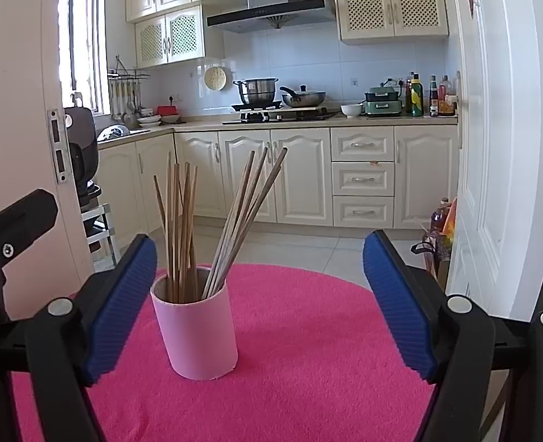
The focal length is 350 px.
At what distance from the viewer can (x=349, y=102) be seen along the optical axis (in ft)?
8.063

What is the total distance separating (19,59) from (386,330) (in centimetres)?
70.8

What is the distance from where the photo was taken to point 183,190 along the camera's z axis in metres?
0.397

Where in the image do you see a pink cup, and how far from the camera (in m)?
(197, 333), 0.332 m

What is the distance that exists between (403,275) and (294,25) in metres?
2.728

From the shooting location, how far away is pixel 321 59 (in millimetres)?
2403

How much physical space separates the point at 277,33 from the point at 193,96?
987 mm

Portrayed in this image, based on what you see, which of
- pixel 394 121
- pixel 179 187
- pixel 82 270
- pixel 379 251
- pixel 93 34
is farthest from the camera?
pixel 93 34

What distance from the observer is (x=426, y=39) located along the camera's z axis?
1985 millimetres

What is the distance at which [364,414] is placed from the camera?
0.955ft

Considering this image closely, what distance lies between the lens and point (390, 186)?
2.107 metres

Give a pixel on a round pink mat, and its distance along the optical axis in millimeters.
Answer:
(286, 406), 315 millimeters

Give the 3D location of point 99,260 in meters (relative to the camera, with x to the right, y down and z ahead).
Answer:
(-0.621, 0.169, 1.154)

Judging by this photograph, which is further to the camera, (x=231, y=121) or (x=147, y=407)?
(x=231, y=121)

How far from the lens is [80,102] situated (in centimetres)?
238.2

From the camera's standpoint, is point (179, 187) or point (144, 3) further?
point (144, 3)

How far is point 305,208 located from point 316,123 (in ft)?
1.938

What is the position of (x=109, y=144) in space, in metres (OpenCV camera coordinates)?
(-1.015, -0.443, 1.964)

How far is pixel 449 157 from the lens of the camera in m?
1.891
